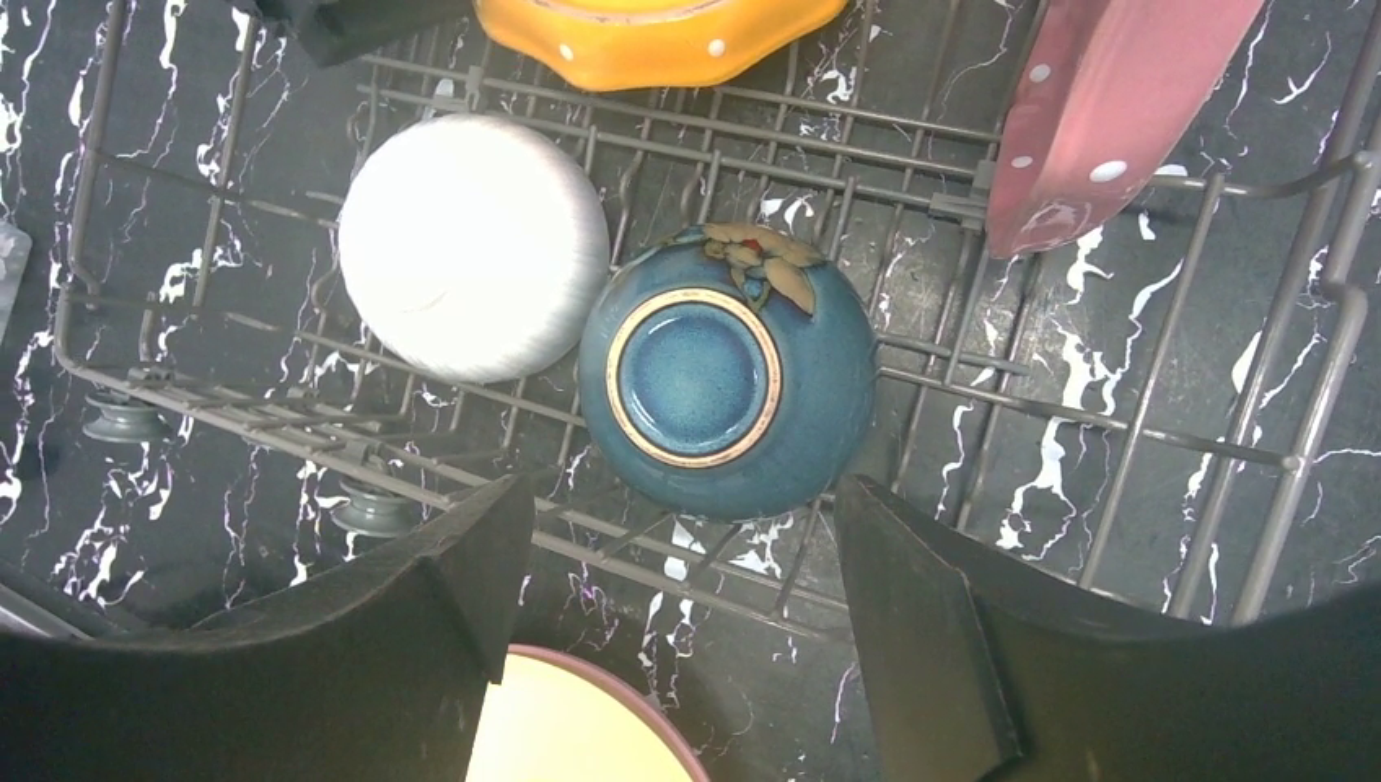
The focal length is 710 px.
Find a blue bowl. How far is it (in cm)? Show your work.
Location: (727, 342)
Opposite edges: (578, 372), (875, 372)
Apparent size = 875 − 578 = 297 px
Real size ≈ 10.5 cm
Distance from the camera = focal length × real size ÷ apparent size = 710 × 10.5 ÷ 297 = 25.1 cm
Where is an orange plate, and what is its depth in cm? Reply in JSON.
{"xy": [621, 44], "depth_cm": 25.9}
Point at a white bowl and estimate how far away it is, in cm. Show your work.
Location: (473, 215)
Opposite edges: (415, 365), (527, 128)
Apparent size = √((527 − 415)² + (365 − 128)²) = 262 px
Real size ≈ 10.6 cm
Distance from the camera = focal length × real size ÷ apparent size = 710 × 10.6 ÷ 262 = 28.7 cm
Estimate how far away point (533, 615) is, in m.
0.346
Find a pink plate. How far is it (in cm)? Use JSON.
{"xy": [1129, 56], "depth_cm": 12.2}
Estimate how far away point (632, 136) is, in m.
0.321
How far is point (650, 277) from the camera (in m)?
0.246
